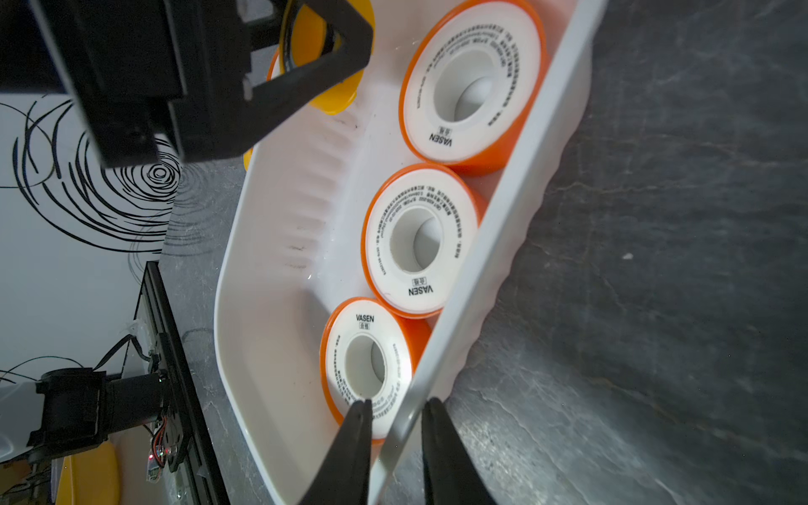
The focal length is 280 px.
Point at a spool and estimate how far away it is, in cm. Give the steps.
Location: (371, 346)
Opposite edges: (338, 423), (387, 310)
Span in pixels = sqrt((387 - 338)^2 + (423 - 310)^2) = 123 px
Physical span: about 6.9 cm
Distance from the camera = focal length * physical span / span in pixels = 280 * 6.9 / 123 = 15.7 cm
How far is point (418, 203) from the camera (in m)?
0.141
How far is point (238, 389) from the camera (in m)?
0.165
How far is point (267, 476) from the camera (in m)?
0.136
